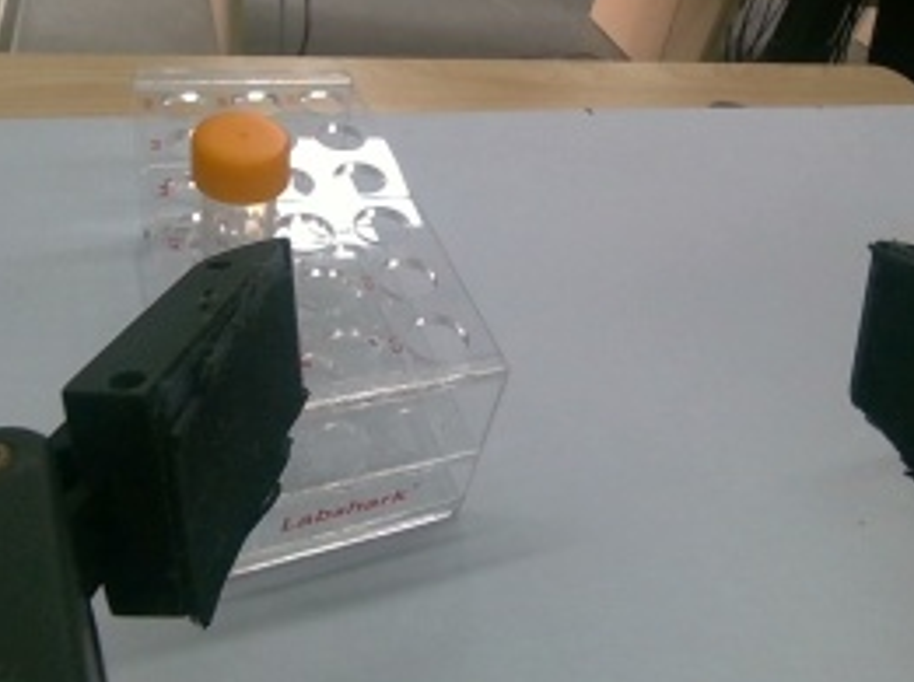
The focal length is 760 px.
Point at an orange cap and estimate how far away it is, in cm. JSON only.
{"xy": [239, 141], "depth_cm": 16.2}
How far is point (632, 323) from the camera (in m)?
0.33
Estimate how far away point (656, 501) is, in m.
0.27
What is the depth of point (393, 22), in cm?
207.0
